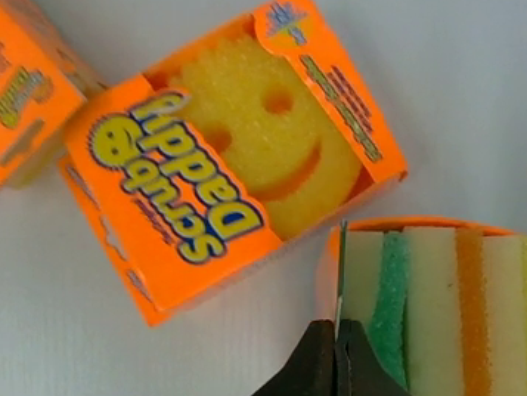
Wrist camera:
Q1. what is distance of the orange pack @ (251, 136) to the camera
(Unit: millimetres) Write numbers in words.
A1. Two hundred sixty-seven millimetres.

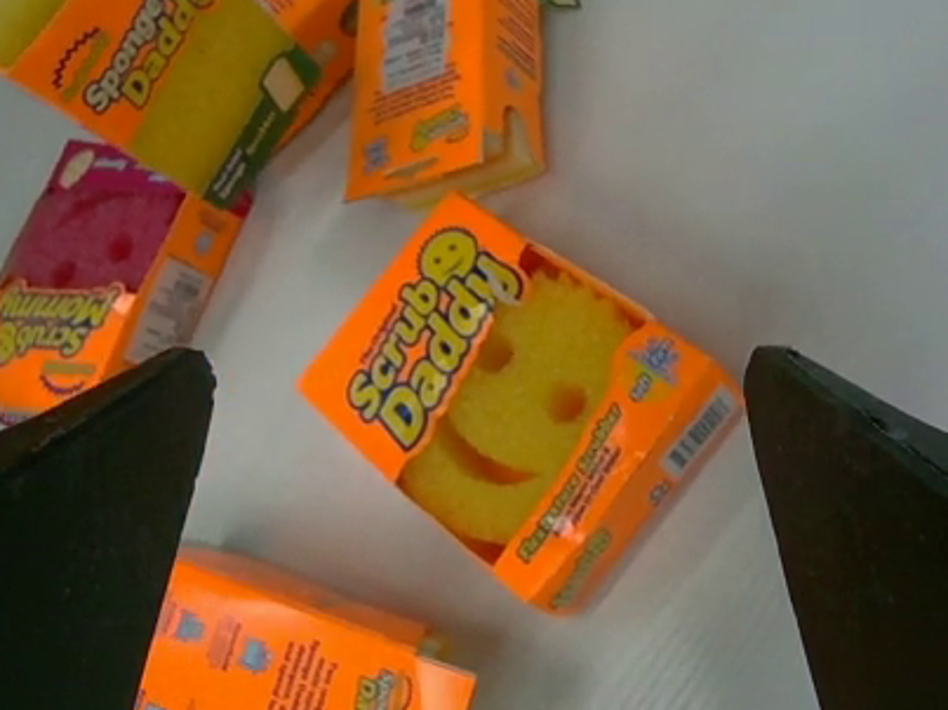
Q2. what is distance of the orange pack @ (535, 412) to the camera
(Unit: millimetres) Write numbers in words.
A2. Three hundred twenty-seven millimetres.

